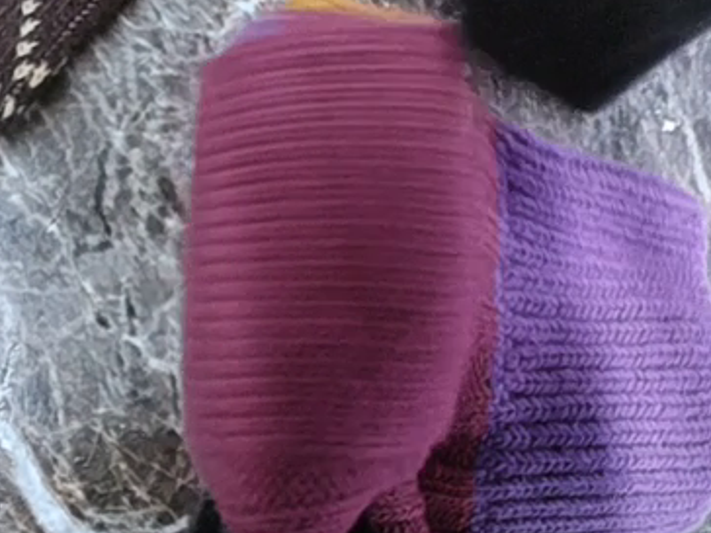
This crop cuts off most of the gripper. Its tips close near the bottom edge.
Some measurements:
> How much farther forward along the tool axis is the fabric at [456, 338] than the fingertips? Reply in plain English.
I'd say 0.7cm.
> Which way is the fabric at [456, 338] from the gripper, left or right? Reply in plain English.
I'm going with right.
